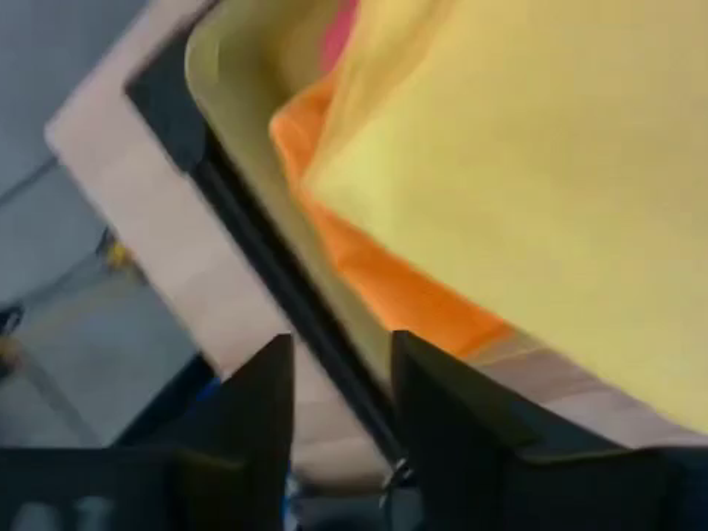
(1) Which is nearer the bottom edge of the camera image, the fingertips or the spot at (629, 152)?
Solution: The fingertips are closer to the bottom edge than the spot at (629, 152).
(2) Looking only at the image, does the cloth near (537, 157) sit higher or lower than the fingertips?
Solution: In the image, the cloth near (537, 157) appears higher than the fingertips.
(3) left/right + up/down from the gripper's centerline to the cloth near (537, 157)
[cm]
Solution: It needs 5.8cm right and 4.0cm up.
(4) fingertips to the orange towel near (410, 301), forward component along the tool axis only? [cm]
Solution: The orange towel is 9.8cm ahead.
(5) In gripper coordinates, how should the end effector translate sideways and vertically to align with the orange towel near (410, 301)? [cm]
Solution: Go 4.1cm right and 3.0cm down.
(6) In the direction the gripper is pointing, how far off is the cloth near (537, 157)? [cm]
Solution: The cloth near (537, 157): 4.1cm.
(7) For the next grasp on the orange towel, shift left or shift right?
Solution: Easy: right.
